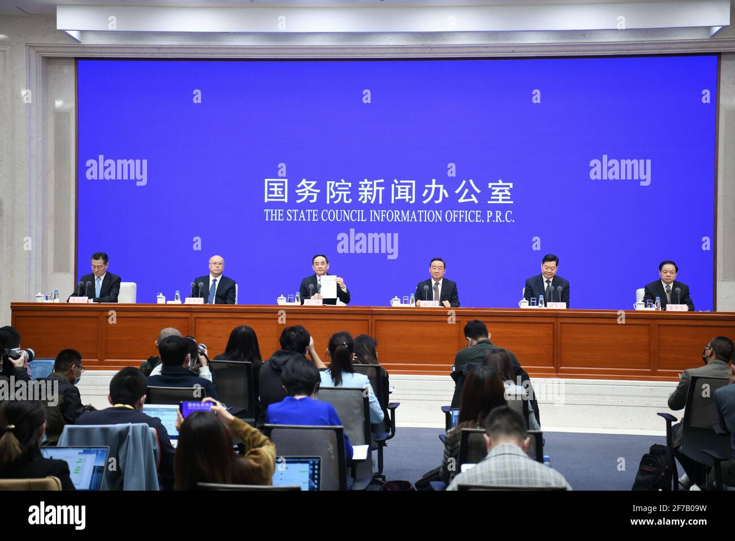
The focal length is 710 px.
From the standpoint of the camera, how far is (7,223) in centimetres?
879

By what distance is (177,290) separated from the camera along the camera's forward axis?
898 centimetres

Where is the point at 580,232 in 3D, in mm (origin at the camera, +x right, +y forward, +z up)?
(2595, 8672, 457)

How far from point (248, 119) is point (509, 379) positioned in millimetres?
6041

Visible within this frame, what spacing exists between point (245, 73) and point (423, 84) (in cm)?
223

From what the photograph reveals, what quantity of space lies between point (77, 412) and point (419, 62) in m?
6.58

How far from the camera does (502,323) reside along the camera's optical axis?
21.6 feet

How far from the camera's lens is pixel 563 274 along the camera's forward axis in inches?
342

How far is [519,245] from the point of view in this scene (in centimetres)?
877

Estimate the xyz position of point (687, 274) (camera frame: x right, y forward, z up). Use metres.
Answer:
(3.81, 8.51, -0.04)

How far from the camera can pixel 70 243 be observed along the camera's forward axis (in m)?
9.10

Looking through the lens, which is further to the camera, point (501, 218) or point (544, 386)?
point (501, 218)

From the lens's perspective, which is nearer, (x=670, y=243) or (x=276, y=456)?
(x=276, y=456)

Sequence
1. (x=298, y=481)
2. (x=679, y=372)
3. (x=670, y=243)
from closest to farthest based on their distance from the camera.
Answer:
(x=298, y=481) < (x=679, y=372) < (x=670, y=243)

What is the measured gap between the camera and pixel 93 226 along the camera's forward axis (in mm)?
9086

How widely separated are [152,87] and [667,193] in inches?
255

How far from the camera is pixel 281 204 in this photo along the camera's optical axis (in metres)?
8.95

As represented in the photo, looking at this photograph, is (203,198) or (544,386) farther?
(203,198)

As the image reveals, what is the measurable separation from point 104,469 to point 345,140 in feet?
22.1

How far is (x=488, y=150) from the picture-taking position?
8805mm

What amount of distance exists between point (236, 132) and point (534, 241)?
3950 mm

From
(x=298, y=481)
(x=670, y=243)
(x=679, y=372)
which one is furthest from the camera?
(x=670, y=243)

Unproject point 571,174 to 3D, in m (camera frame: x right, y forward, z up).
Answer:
(2.49, 8.68, 1.17)
